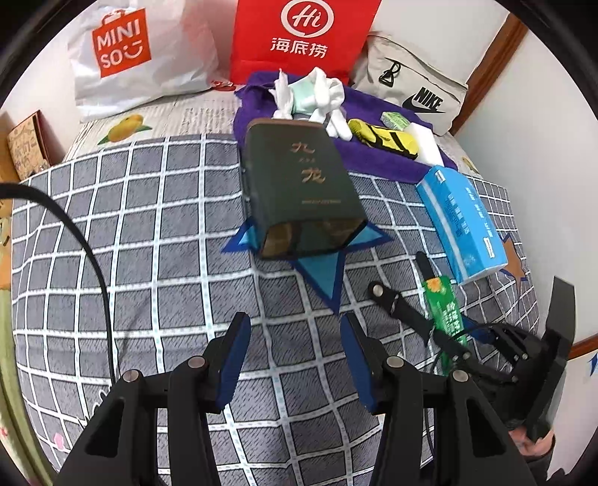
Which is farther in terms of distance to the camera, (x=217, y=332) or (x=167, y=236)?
(x=167, y=236)

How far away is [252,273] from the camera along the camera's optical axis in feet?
0.58

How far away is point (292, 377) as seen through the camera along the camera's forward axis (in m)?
0.15

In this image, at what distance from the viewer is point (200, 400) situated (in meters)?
0.06

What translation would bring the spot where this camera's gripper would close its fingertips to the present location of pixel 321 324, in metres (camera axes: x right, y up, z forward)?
(0.021, -0.017, 0.048)

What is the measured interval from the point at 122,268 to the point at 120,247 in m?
0.02

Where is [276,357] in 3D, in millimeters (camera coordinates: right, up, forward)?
(-13, -70, 155)

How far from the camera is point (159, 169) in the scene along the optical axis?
19.5 centimetres

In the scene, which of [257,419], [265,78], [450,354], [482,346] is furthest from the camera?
[265,78]

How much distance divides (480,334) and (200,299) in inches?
11.22

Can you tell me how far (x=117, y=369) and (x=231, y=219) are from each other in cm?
16.3

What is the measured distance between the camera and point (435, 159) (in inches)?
11.38

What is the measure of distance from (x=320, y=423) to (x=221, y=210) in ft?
0.65

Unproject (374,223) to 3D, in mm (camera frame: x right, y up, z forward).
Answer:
(87, 40, 239)

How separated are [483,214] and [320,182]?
24.3cm

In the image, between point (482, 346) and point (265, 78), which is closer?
point (482, 346)

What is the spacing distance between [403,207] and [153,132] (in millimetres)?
344

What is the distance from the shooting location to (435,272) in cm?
23.3

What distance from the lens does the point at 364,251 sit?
0.737 ft

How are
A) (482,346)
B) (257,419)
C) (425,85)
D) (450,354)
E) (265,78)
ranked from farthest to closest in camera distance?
(425,85) → (265,78) → (482,346) → (450,354) → (257,419)

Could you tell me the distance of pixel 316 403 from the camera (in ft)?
0.48

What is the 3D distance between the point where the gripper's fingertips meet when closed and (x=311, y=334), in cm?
5.1

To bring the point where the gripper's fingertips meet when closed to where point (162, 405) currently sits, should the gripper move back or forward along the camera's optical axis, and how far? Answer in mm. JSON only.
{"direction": "back", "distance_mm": 71}

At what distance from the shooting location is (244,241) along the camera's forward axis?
188 millimetres

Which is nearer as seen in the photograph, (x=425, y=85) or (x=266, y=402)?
(x=266, y=402)

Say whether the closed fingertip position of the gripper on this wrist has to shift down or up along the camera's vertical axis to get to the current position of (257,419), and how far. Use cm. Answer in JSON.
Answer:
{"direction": "down", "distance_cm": 7.9}

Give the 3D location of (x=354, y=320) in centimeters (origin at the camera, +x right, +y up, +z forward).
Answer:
(2.9, -2.9, 10.5)
